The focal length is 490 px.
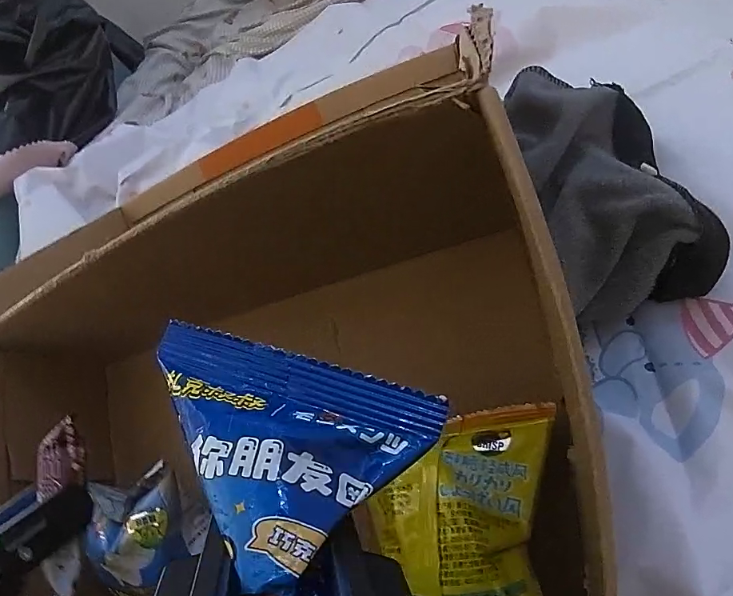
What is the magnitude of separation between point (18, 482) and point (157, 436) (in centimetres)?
9.0

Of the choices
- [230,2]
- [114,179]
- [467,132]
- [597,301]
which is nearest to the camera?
[467,132]

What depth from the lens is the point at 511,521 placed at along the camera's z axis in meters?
0.15

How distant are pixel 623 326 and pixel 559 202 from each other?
0.07 meters

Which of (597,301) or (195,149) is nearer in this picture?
(597,301)

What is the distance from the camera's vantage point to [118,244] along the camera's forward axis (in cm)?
16.8

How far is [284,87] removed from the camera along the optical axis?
59.4cm

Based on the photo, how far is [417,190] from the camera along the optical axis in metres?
0.18

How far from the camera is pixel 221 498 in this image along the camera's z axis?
0.09 meters

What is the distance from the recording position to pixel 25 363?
23.9cm

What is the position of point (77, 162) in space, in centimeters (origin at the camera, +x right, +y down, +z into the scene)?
(-34.8, -18.7, 52.8)

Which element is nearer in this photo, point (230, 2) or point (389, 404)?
point (389, 404)

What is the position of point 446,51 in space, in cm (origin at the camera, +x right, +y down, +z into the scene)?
(5.5, -15.6, 28.1)

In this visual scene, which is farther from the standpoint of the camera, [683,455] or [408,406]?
[683,455]

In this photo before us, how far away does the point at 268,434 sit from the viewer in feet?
0.33

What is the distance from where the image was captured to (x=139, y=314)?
232 mm

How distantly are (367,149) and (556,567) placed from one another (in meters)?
0.16

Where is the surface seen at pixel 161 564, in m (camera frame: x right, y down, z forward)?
(-0.090, 0.118, 0.183)

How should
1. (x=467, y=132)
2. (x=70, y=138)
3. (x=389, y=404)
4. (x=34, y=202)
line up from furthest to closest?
(x=70, y=138) → (x=34, y=202) → (x=467, y=132) → (x=389, y=404)

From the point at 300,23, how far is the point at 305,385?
77.3 centimetres

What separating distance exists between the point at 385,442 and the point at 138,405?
0.23m

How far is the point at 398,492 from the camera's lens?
0.16 meters

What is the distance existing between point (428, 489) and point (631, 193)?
0.15 m
